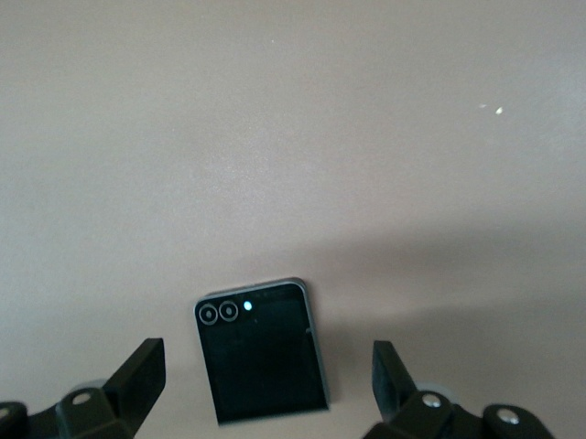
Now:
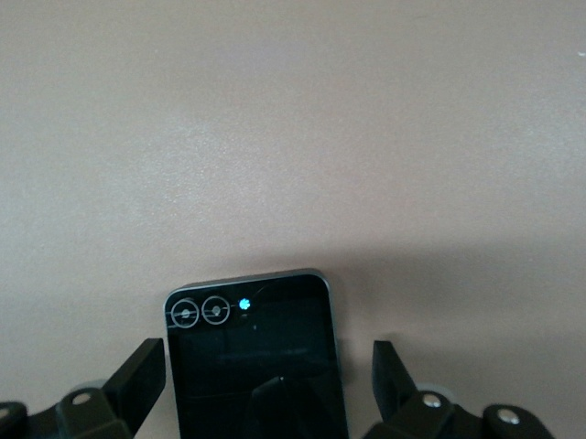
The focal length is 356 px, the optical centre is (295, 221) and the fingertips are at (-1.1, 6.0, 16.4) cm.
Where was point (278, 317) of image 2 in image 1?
[271, 314]
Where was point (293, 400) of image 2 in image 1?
[287, 370]
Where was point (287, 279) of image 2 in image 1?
[275, 287]
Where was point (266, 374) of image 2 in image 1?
[267, 353]
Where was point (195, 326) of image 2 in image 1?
[216, 323]
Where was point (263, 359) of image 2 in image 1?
[264, 342]
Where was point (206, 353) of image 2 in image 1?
[225, 342]
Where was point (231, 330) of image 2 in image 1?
[240, 324]
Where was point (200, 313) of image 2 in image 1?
[218, 313]
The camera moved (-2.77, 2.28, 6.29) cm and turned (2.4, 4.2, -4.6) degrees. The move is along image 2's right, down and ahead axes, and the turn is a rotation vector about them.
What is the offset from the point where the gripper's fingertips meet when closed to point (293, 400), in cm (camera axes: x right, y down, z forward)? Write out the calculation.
Match in image 1: (287, 370)
Lens distortion: small
With the camera's turn undone = (287, 370) rotated by (-2.4, -4.2, 4.6) degrees = (248, 387)
Shift in x = 248 - 293 = -45 px
Pixels from centre = 248 - 295 = -47 px
Depth = (focal length * move right - pixels from centre * move ahead) / shift = (356 * (-2.77) - (-47) * 6.29) / (-45) = (-986.12 - (-295.63)) / (-45) = -690.49 / (-45) = 15.3 cm
Right of the camera = (x - centre x) * depth / focal length = (293 - 295) * 15.3 / 356 = -0.1 cm
Down from the camera = (y - centre y) * depth / focal length = (400 - 221) * 15.3 / 356 = 7.7 cm
From the fingertips = (right, down, depth) - fingertips = (-0.1, 7.7, 15.3) - (-1.1, 6.0, 16.4) = (1.0, 1.7, -1.1) cm
Would closing now pinch that exact spot? maybe
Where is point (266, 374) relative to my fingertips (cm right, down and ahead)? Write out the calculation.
Match in image 1: (267, 353)
Lens distortion: small
With the camera's turn undone = (267, 353) rotated by (-2.4, -4.2, 4.6) degrees = (228, 368)
Shift in x = 228 - 266 = -38 px
Pixels from centre = 228 - 295 = -67 px
Depth = (focal length * move right - pixels from centre * move ahead) / shift = (356 * (-2.77) - (-67) * 6.29) / (-38) = (-986.12 - (-421.43)) / (-38) = -564.69 / (-38) = 14.9 cm
Right of the camera = (x - centre x) * depth / focal length = (266 - 295) * 14.9 / 356 = -1.2 cm
Down from the camera = (y - centre y) * depth / focal length = (374 - 221) * 14.9 / 356 = 6.4 cm
From the fingertips = (right, down, depth) - fingertips = (-1.2, 6.4, 14.9) - (-1.1, 6.0, 16.4) = (-0.1, 0.4, -1.5) cm
Would closing now pinch that exact spot? yes
